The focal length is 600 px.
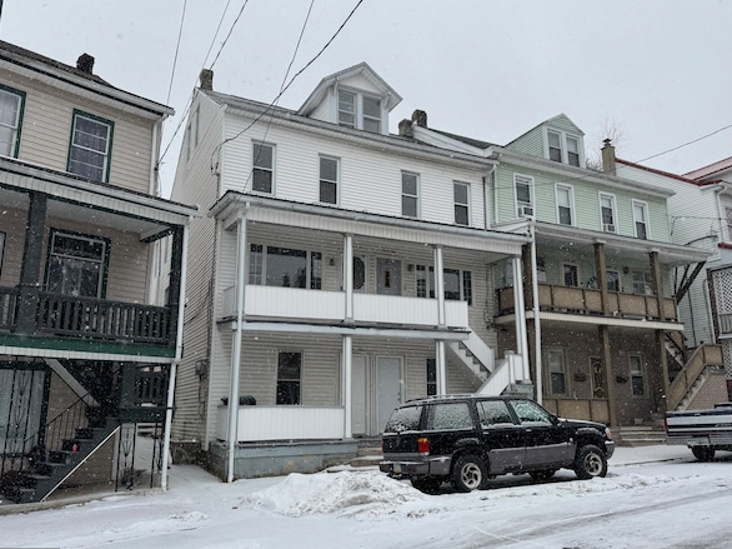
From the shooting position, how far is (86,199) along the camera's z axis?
39.4ft

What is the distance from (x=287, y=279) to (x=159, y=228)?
15.5ft

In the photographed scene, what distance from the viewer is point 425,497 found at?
997 cm

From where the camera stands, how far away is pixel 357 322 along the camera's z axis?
649 inches

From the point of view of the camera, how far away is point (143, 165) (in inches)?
592

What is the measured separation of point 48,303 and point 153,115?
19.1 feet

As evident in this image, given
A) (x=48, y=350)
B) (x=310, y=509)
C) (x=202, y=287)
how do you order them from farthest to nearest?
(x=202, y=287) > (x=48, y=350) > (x=310, y=509)

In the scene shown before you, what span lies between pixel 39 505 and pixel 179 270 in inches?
207

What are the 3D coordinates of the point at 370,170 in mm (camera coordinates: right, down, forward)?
(143, -3411, 19784)

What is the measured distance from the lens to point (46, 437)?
12754mm

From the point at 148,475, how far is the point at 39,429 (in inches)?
105

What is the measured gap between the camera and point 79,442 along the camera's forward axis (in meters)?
11.6

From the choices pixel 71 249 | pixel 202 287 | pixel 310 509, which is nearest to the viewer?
pixel 310 509

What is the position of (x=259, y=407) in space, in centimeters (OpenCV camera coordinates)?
(-258, 320, 1446)

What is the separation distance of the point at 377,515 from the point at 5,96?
1198 cm

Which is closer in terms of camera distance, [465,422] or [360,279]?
[465,422]

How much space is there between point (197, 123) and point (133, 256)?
828 centimetres

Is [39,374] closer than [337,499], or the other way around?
[337,499]

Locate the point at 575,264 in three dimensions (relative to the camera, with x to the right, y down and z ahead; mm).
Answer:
(8117, -388, 23353)

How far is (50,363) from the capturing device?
12.5 m

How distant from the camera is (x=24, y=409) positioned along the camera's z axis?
1249 cm

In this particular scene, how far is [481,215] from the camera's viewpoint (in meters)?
21.5

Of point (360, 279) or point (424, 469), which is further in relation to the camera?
point (360, 279)
